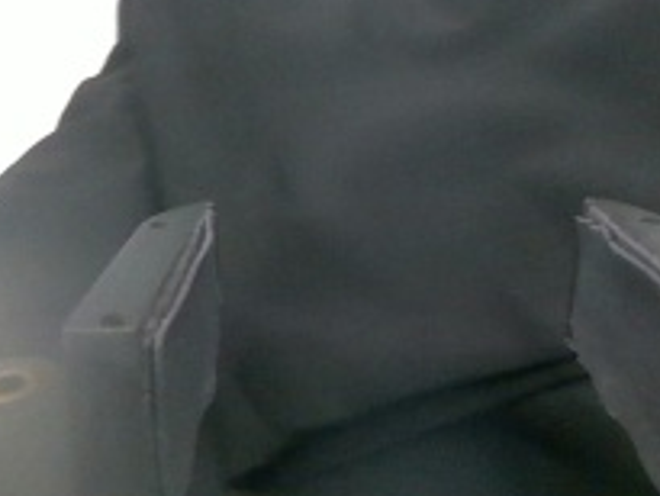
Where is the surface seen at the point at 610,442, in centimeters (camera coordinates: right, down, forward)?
(4.6, 3.2, 11.6)

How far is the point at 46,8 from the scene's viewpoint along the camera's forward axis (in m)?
0.21

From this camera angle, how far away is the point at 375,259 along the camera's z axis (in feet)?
0.53

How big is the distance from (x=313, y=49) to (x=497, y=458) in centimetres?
11.8

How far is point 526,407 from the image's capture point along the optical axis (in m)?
0.13

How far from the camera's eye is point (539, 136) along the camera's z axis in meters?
0.17

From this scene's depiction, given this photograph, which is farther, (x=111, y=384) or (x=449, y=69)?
(x=449, y=69)

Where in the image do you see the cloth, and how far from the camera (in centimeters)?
[458, 66], 18.1 centimeters

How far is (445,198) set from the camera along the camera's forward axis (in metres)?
0.17

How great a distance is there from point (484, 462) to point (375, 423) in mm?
22

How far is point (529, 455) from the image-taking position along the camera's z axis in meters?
0.13

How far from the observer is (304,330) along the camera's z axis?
156 mm

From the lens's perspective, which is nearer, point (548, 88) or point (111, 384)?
point (111, 384)

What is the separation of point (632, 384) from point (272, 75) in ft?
0.43

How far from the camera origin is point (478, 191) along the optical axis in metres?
0.16

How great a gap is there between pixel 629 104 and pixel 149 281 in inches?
5.35

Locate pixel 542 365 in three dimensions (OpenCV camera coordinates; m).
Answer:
(0.040, 0.022, 0.134)

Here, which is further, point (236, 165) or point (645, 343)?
point (236, 165)
